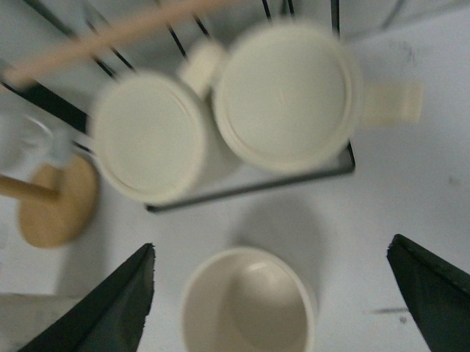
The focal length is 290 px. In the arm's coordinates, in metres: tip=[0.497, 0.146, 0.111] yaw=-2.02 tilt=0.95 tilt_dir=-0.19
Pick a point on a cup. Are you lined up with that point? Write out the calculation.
Cup: pixel (292, 95)
Spot straight below the gripper: (312, 277)
Error right in the image ≈ 0.013 m, after correcting for the viewing angle (in raw pixels, the point is left of the landing spot)
Error up in the image ≈ 0.075 m
Image right, in the arm's axes = (cos(yaw), sin(yaw)) = (cos(-2.02), sin(-2.02)) = (-0.434, -0.901)
Image up, in the arm's axes = (-sin(yaw), cos(yaw)) = (0.901, -0.434)
Move = error right × image right + error up × image up = 0.013 × (-0.434, -0.901) + 0.075 × (0.901, -0.434) = (0.062, -0.044) m
New position = tip + move = (0.497, 0.146) + (0.062, -0.044) = (0.559, 0.102) m
Distance to move = √(0.062² + (-0.044)²) = 0.076 m
Lined up (within 0.02 m)? 0.076 ≥ 0.02, so no
